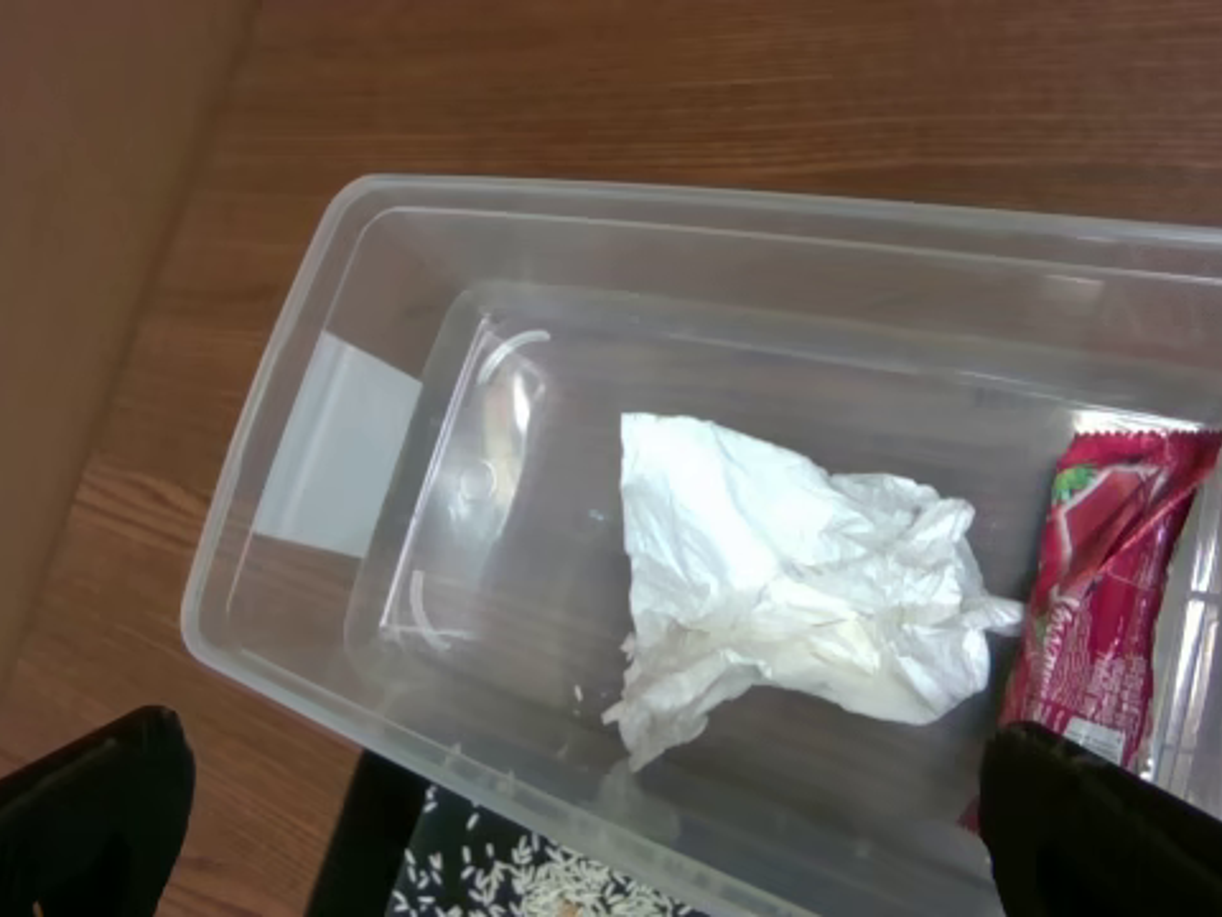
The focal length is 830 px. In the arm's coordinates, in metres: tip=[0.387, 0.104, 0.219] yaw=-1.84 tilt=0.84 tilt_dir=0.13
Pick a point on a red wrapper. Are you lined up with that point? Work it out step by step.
Red wrapper: pixel (1095, 599)
Where the gripper would land if it went straight down: (835, 731)
Error right in the picture ≈ 0.083 m
Error up in the picture ≈ 0.039 m
Picture right, in the arm's axes = (cos(yaw), sin(yaw)) = (cos(-1.84), sin(-1.84)) = (-0.266, -0.964)
Picture up, in the arm's axes = (-sin(yaw), cos(yaw)) = (0.964, -0.266)
Move = error right × picture right + error up × picture up = 0.083 × (-0.266, -0.964) + 0.039 × (0.964, -0.266) = (0.016, -0.090) m
Target = tip + move = (0.387, 0.104) + (0.016, -0.090) = (0.403, 0.014) m
Length of the move = √(0.016² + (-0.090)²) = 0.091 m
Lined up (within 0.02 m)? 0.091 ≥ 0.02, so no
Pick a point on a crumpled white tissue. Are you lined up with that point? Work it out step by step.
Crumpled white tissue: pixel (795, 592)
Where the gripper would land if it went straight down: (835, 731)
Error right in the picture ≈ -0.005 m
Error up in the picture ≈ 0.044 m
Picture right, in the arm's axes = (cos(yaw), sin(yaw)) = (cos(-1.84), sin(-1.84)) = (-0.266, -0.964)
Picture up, in the arm's axes = (-sin(yaw), cos(yaw)) = (0.964, -0.266)
Move = error right × picture right + error up × picture up = -0.005 × (-0.266, -0.964) + 0.044 × (0.964, -0.266) = (0.044, -0.007) m
Target = tip + move = (0.387, 0.104) + (0.044, -0.007) = (0.431, 0.097) m
Length of the move = √(0.044² + (-0.007)²) = 0.045 m
Lined up (within 0.02 m)? 0.045 ≥ 0.02, so no
